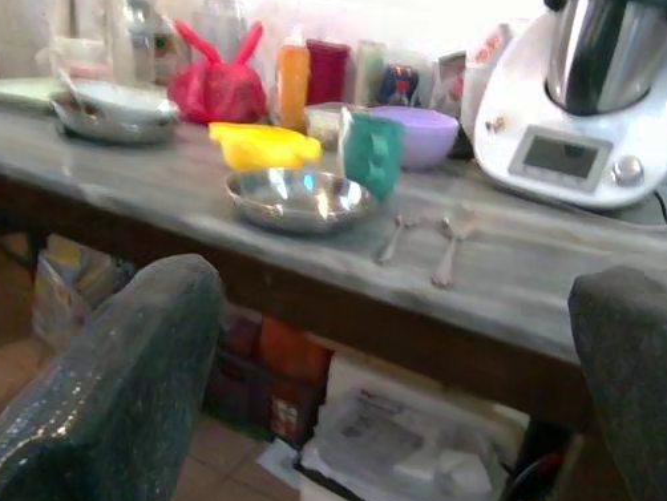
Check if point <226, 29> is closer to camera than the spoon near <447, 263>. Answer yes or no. No.
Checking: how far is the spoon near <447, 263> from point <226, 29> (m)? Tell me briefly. A string stretched from the spoon near <447, 263> to point <226, 29> would measure 0.902 m.
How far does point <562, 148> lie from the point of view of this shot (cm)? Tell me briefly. Point <562, 148> sits 76.0 cm from the camera.
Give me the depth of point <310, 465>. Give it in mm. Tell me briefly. Point <310, 465> appears at a camera distance of 877 mm.
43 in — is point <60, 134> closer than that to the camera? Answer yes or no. Yes.
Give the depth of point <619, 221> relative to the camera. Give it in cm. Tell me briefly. Relative to the camera, point <619, 221> sits at a depth of 72.7 cm.
